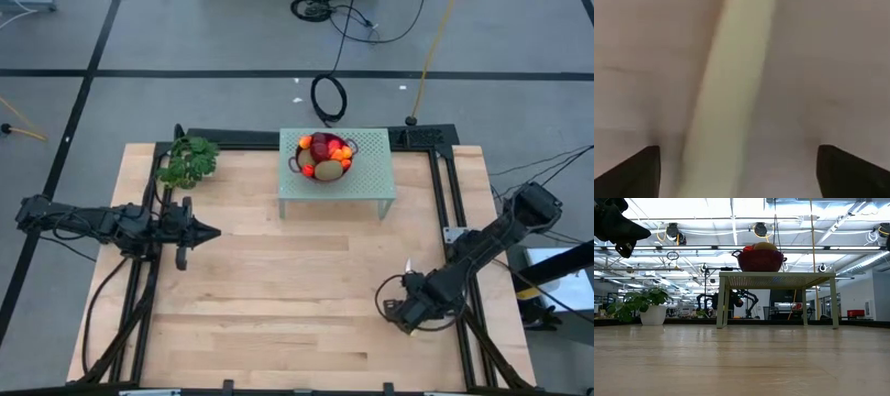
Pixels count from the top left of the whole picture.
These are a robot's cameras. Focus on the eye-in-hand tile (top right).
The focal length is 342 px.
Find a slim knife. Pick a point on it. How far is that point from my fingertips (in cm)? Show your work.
Where the fingertips would meet: at (738, 161), depth ≈ 10.9 cm
Slim knife: at (724, 121), depth ≈ 10.8 cm
Forward = object depth - fingertip depth = 10.8 - 10.9 = -0.1 cm
Right of the fingertips ≈ -0.4 cm
Down from the fingertips ≈ -1.3 cm
Distance = sqrt(forward^2 + right^2 + down^2) = sqrt((-0.1)^2 + (-0.4)^2 + (-1.3)^2) = 1.4 cm
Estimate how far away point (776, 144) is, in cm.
11.4
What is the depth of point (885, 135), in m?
0.113
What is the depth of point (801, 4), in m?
0.090
